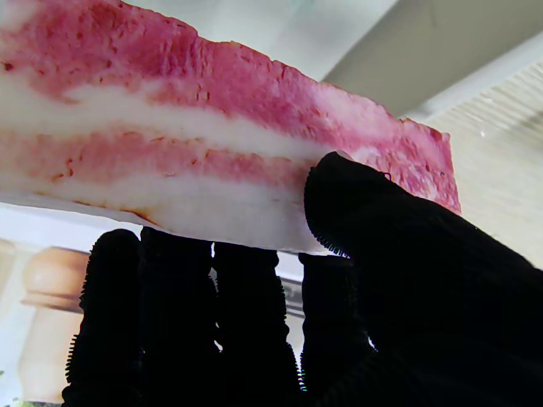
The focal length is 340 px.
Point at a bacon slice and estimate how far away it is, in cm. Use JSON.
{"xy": [139, 123], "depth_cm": 8.8}
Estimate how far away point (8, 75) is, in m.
0.08
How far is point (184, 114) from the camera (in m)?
0.09
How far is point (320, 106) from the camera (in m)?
0.11
